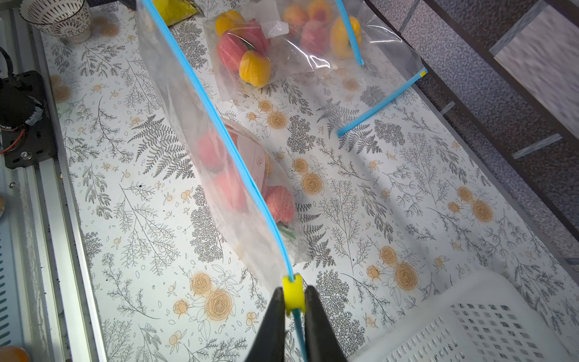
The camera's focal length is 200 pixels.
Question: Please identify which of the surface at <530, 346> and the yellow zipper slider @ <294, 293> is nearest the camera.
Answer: the yellow zipper slider @ <294, 293>

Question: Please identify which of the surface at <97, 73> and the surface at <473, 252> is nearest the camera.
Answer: the surface at <473, 252>

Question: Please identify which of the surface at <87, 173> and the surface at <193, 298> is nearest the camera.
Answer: the surface at <193, 298>

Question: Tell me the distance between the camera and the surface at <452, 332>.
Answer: roughly 31.8 centimeters

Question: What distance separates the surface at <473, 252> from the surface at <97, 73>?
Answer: roughly 81.4 centimeters

